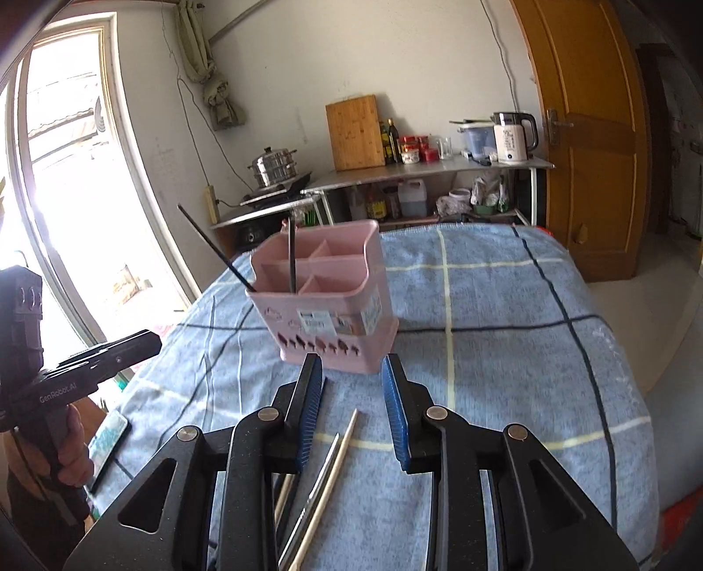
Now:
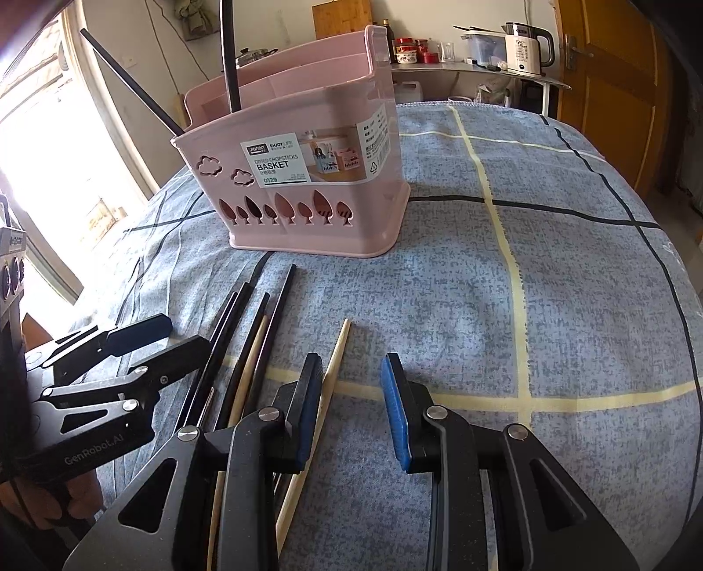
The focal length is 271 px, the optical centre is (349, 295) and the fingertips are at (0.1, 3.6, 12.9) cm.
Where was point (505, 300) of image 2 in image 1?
[443, 397]
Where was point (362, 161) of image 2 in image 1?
[364, 328]
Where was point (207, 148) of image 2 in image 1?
[272, 305]
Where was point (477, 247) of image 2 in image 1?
[433, 366]
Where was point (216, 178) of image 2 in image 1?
[277, 321]
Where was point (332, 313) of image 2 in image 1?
[349, 405]
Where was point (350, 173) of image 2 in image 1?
[358, 333]
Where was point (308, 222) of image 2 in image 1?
[334, 352]
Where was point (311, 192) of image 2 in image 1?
[336, 339]
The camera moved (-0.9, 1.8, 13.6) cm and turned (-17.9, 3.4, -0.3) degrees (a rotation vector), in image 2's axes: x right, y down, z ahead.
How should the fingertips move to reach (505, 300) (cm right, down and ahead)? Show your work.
In image 1: (443, 397)
Lens distortion: too large to triangulate
Estimated depth ≈ 13.1 cm
Right of the camera ≈ 8.5 cm
Down from the camera ≈ 0.3 cm
From the fingertips = (right, down, depth) - fingertips = (8.5, 0.3, 13.1) - (0.1, 3.6, 12.9) = (8.4, -3.3, 0.2) cm
Would closing now pinch that exact spot? no
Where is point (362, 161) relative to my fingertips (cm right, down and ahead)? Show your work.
In image 1: (364, 328)
Lens distortion: too large to triangulate
Estimated depth ≈ 12.8 cm
Right of the camera ≈ 0.7 cm
Down from the camera ≈ -6.9 cm
From the fingertips = (right, down, depth) - fingertips = (0.7, -6.9, 12.8) - (0.1, 3.6, 12.9) = (0.6, -10.5, -0.1) cm
Would closing now pinch that exact spot? no
